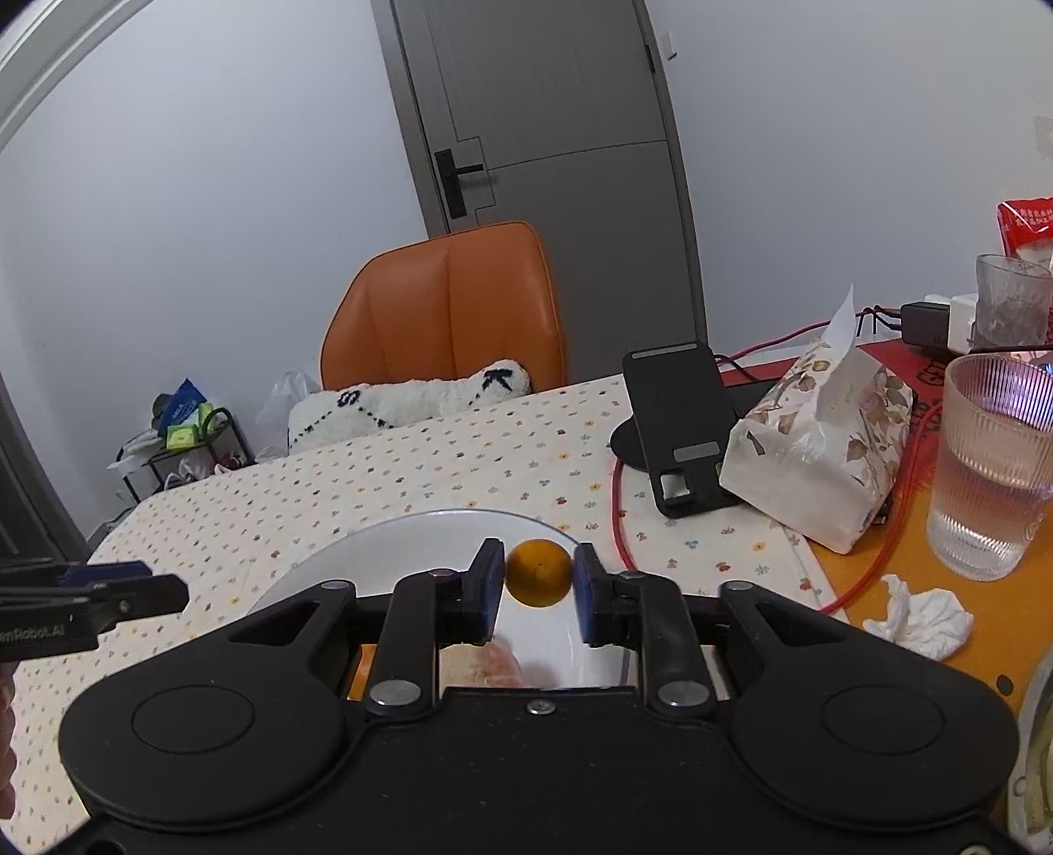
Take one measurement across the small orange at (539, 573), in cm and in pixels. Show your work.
True span ≈ 1.9 cm
Endpoints: (539, 538), (539, 607)
Apparent span = 607 - 538 = 69 px
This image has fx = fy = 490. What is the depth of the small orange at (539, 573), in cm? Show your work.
Depth = focal length * true span / apparent span = 490 * 1.9 / 69 = 13.5 cm
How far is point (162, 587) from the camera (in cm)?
15.1
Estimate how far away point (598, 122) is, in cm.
137.7
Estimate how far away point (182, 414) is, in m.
1.599
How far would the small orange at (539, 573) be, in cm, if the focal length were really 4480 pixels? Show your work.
Depth = focal length * true span / apparent span = 4480 * 1.9 / 69 = 123.4 cm
